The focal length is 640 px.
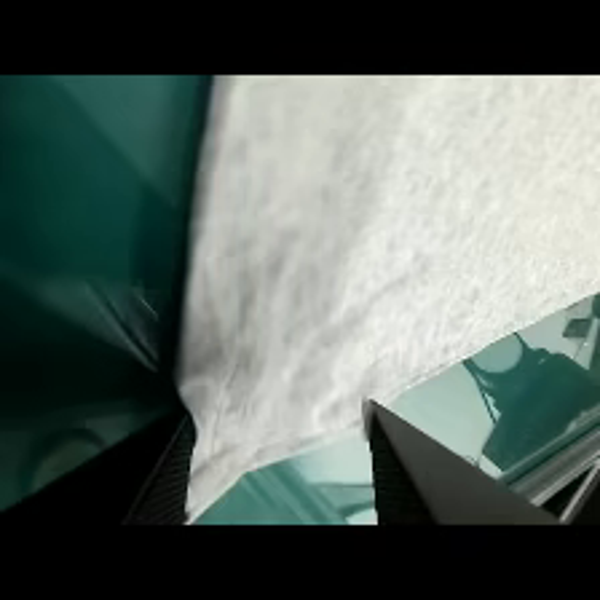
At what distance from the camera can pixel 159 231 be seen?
13.0 cm

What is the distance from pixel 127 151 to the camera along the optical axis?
117 millimetres

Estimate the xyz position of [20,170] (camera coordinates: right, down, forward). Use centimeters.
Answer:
(-4.3, -2.3, 10.7)

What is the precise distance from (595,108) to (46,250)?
0.602 feet

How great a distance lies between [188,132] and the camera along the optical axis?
0.402 ft

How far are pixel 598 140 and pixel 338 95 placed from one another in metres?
0.13

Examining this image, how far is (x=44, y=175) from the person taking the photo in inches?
4.34

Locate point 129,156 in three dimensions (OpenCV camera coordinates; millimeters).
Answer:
(-27, -28, 117)

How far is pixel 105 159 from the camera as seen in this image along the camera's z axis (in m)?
0.12

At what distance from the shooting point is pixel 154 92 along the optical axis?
11.4 centimetres

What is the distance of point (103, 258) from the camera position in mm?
126

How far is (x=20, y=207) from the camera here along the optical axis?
0.11m

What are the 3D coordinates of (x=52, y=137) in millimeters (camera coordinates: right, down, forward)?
(-38, -29, 107)

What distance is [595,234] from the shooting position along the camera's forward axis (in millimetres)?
271
